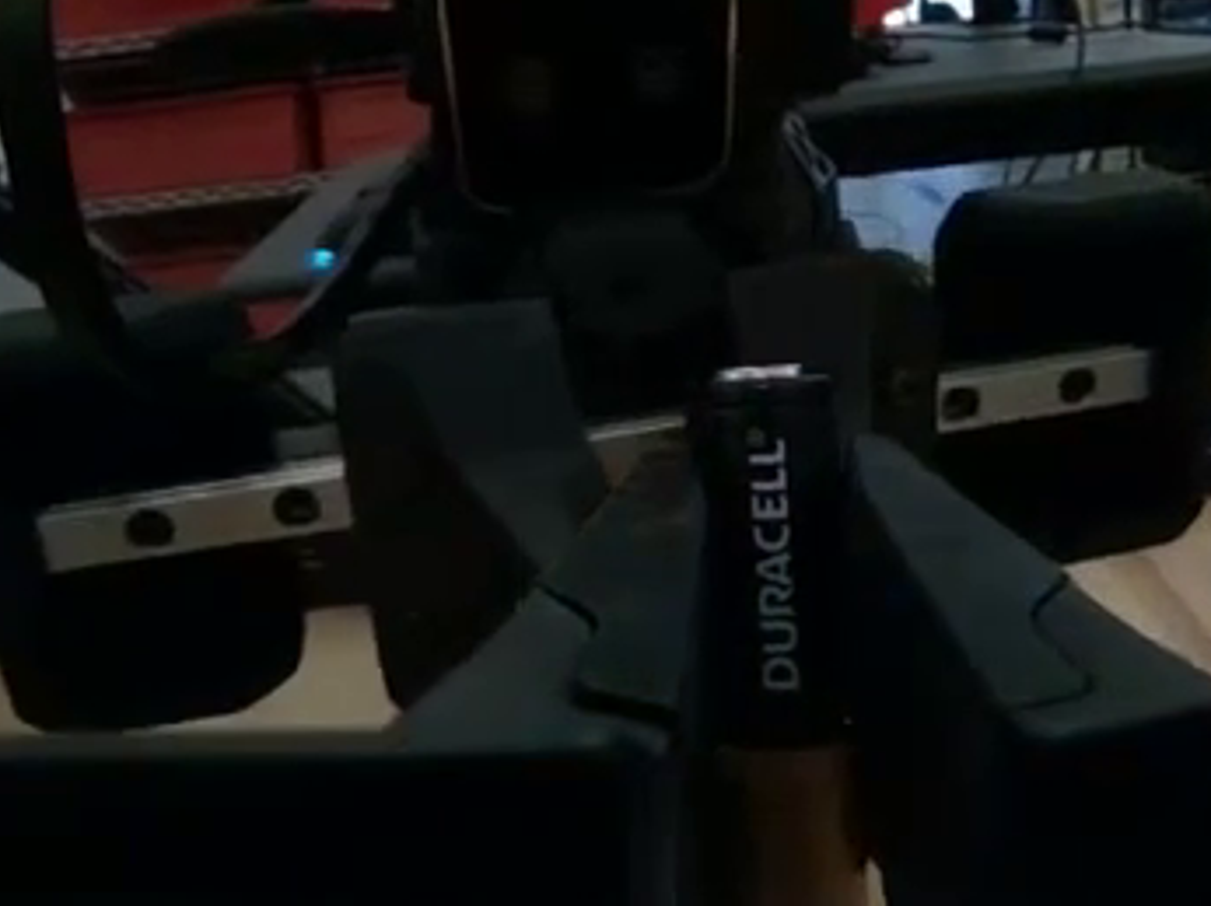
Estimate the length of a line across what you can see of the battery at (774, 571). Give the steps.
Actual size ≈ 3.0 cm
Edges: (766, 367), (781, 745)
Size in the image = √((781 − 766)² + (745 − 367)²) = 378 px
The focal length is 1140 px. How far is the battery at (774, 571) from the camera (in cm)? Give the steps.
Depth = focal length × actual size / size in the image = 1140 × 3.0 / 378 = 9.0 cm
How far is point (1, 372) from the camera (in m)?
0.15
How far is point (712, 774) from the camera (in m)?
0.09
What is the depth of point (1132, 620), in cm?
41.5
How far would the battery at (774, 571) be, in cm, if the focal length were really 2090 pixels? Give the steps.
Depth = focal length × actual size / size in the image = 2090 × 3.0 / 378 = 16.6 cm
